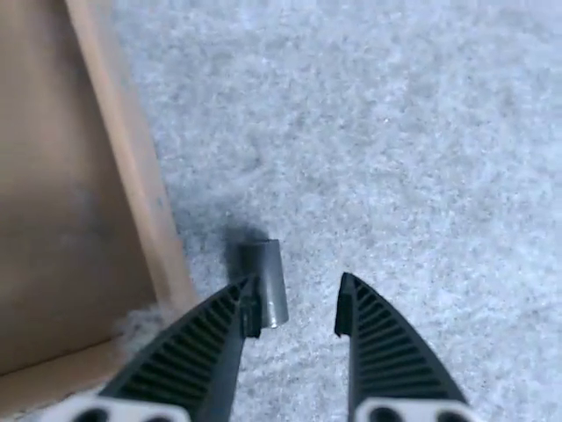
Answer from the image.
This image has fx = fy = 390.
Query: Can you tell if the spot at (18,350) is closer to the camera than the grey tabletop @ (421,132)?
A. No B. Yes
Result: B
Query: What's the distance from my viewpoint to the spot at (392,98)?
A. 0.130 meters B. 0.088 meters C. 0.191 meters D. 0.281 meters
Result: C
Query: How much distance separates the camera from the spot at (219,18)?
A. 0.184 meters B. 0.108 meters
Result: A
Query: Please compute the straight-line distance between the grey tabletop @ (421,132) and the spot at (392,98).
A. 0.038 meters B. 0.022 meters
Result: B
